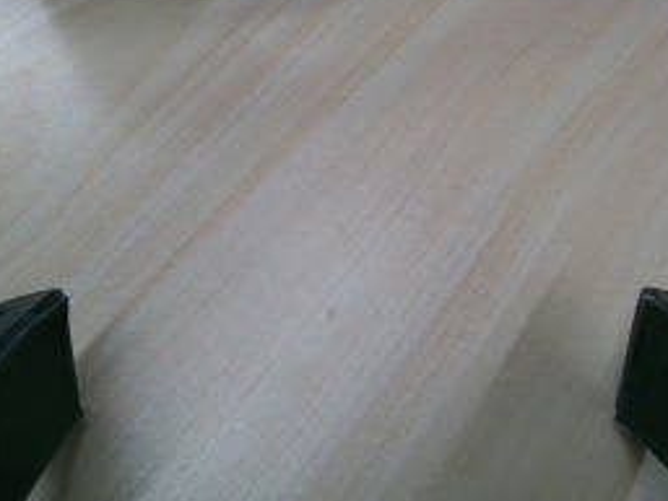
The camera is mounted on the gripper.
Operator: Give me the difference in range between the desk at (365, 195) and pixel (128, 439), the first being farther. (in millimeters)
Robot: 27
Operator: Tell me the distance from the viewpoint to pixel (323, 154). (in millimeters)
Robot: 132
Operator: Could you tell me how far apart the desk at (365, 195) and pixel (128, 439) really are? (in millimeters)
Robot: 71
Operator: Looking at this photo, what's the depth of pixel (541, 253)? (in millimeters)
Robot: 125
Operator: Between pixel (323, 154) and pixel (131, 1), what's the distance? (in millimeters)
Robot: 70
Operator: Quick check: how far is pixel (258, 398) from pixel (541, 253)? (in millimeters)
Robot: 68
